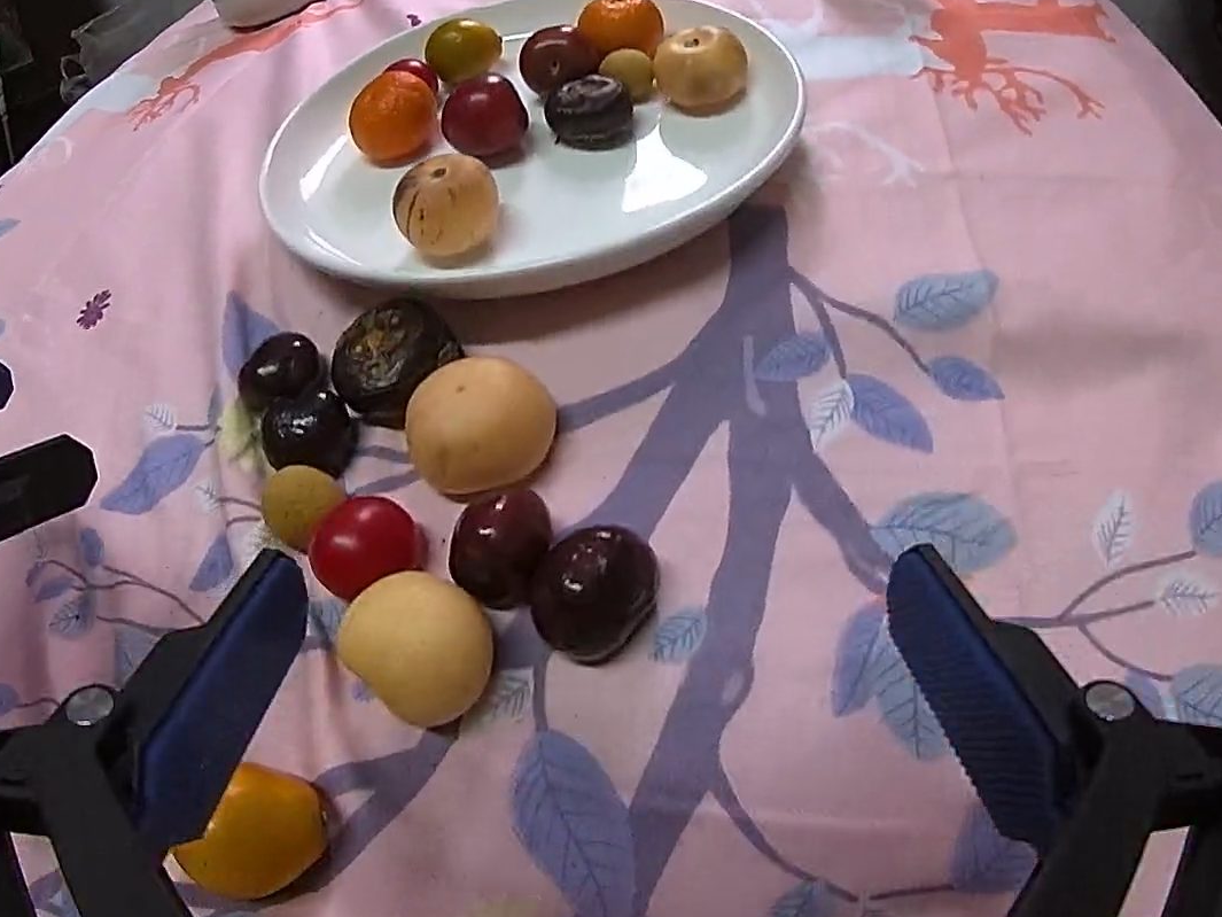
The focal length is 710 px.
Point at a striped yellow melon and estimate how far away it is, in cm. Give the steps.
Pixel: (448, 206)
Endpoints: (405, 237), (493, 177)
Span in the image = √((493 - 405)² + (237 - 177)²) = 107 px
Real span ≈ 4.1 cm
Depth = focal length × real span / span in the image = 710 × 4.1 / 107 = 27.2 cm
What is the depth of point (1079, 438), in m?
0.189
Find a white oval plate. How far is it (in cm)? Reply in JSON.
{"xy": [703, 169], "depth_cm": 29.8}
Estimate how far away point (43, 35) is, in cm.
117.7
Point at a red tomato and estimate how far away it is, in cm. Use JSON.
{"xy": [365, 548], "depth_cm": 17.9}
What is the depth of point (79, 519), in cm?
21.8
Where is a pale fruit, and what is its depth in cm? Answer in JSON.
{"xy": [417, 662], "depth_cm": 15.0}
